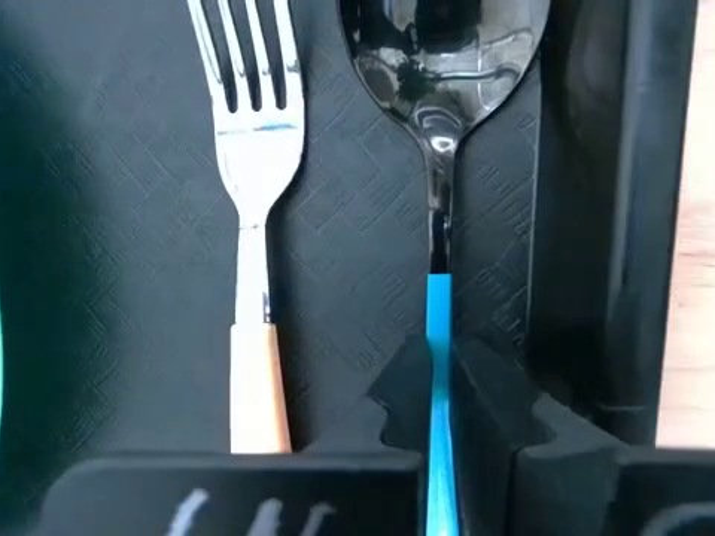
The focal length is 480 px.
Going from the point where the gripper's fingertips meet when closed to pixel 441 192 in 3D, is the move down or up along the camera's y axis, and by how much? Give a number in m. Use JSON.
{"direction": "up", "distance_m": 0.035}

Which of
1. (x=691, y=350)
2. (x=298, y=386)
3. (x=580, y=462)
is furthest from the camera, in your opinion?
(x=298, y=386)

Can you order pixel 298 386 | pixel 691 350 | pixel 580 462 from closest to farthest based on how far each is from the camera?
pixel 580 462 → pixel 691 350 → pixel 298 386

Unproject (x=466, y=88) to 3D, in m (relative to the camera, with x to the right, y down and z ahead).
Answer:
(0.022, -0.037, 0.097)

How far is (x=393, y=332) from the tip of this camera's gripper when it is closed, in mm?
10

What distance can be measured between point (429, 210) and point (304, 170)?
3.2 cm

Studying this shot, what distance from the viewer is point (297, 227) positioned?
0.12 m

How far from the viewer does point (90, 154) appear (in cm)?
13.0

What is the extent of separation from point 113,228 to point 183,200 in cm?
2.3

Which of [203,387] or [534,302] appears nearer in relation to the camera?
[534,302]

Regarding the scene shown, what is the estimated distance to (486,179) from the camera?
0.334ft

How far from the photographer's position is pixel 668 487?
0.03 meters

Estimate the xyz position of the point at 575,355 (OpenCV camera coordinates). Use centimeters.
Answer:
(4.4, 1.8, 9.4)

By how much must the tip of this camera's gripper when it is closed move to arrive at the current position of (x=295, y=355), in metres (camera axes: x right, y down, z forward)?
(-0.031, 0.003, 0.012)

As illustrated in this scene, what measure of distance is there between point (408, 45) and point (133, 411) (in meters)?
0.12

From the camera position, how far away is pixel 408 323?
0.11 m

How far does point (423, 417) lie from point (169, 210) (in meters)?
0.09

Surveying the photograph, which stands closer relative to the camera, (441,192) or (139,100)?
(441,192)

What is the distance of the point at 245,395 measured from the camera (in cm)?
11.3

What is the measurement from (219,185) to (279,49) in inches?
1.38

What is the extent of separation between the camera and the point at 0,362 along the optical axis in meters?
0.13

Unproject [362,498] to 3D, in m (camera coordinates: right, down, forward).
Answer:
(0.000, 0.017, 0.035)

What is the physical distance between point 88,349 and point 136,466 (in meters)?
0.12

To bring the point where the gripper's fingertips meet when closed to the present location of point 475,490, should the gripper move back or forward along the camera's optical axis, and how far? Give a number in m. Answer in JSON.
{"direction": "back", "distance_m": 0.035}

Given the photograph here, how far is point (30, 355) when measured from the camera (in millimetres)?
143

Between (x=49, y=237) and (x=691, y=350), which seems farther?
(x=49, y=237)

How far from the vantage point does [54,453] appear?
145mm
